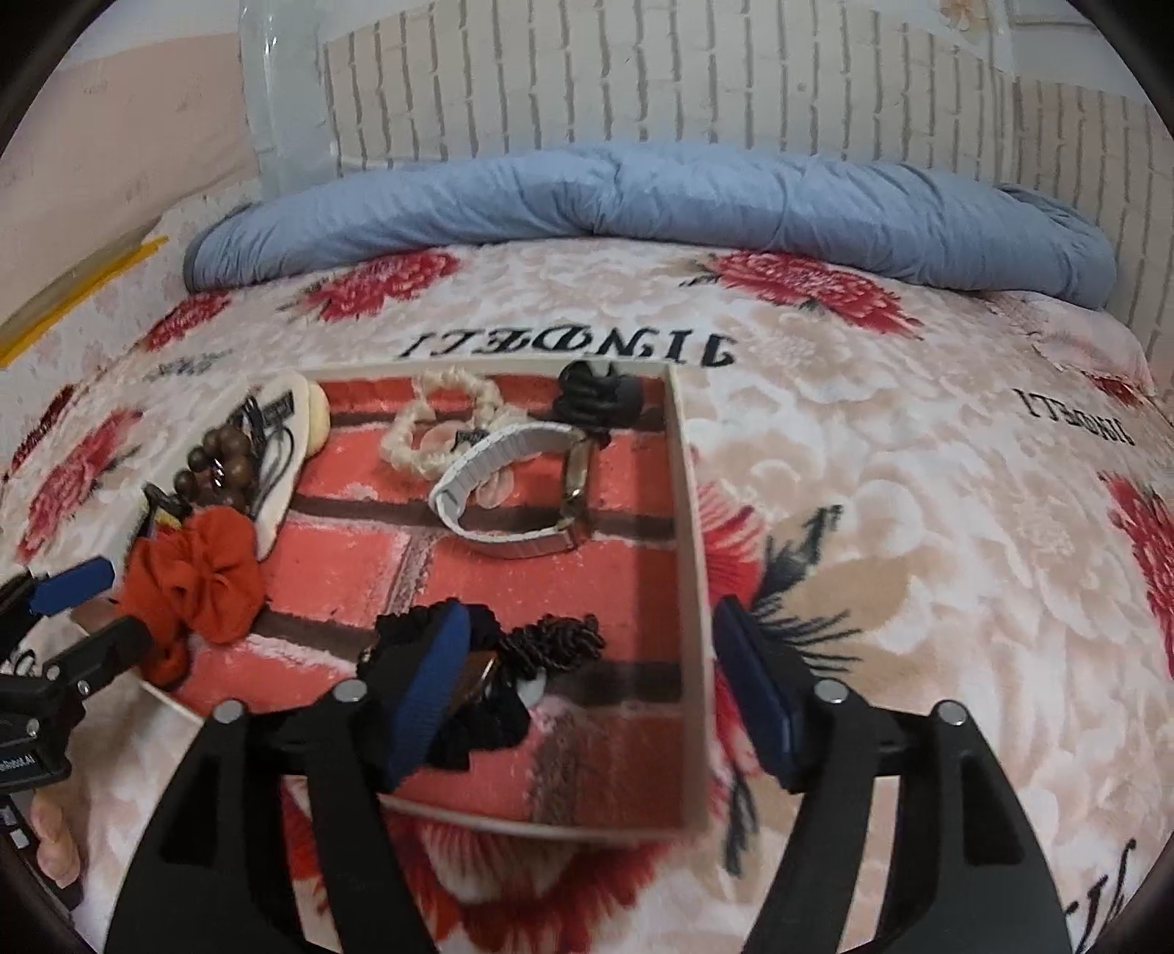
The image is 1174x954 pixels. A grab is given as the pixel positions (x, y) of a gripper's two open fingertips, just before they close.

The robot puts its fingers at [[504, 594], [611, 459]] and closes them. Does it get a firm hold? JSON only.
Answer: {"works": true}

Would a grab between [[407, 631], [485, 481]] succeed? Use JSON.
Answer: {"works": false, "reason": "finger_hits_object"}

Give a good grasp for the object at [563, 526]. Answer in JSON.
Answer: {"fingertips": [[423, 527], [611, 484]]}

